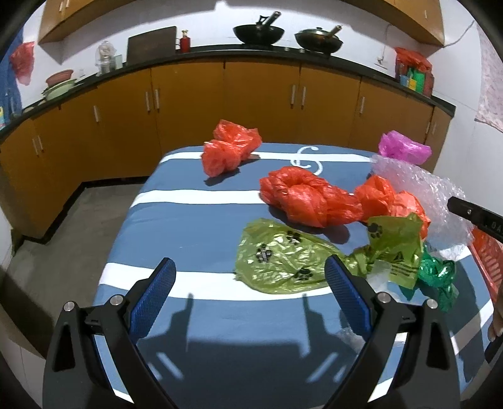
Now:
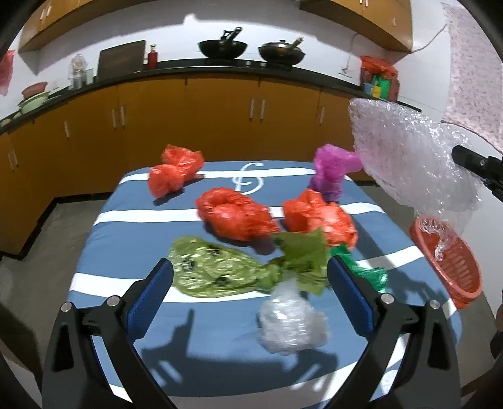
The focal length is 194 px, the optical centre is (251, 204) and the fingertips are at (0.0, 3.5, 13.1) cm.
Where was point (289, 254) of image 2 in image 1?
[381, 242]
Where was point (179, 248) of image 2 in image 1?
[254, 234]
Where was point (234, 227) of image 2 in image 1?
[312, 211]
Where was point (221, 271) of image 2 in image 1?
[303, 261]
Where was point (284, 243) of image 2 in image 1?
[382, 229]
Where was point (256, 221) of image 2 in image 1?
[339, 204]
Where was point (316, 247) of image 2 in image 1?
[414, 234]
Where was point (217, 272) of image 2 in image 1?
[299, 264]
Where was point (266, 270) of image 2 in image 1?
[351, 261]
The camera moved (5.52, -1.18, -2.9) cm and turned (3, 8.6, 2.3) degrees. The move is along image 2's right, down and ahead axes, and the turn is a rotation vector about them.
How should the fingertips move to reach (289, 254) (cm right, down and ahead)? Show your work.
Same point in image 1: (381, 242)
Lens distortion: too large to triangulate
Depth ≈ 17.7 cm
Right of the camera ≈ 3.6 cm
Down from the camera ≈ 4.7 cm
From the fingertips = (right, down, depth) − fingertips = (3.6, 4.7, 17.7) − (0.0, 3.5, 13.1) = (3.6, 1.2, 4.6) cm
Between the fingers? no
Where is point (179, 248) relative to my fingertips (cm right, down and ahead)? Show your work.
Same point in image 1: (254, 234)
Lens distortion: too large to triangulate
Depth ≈ 19.5 cm
Right of the camera ≈ -7.7 cm
Down from the camera ≈ 4.7 cm
From the fingertips = (right, down, depth) − fingertips = (-7.7, 4.7, 19.5) − (0.0, 3.5, 13.1) = (-7.7, 1.2, 6.4) cm
Between the fingers? no
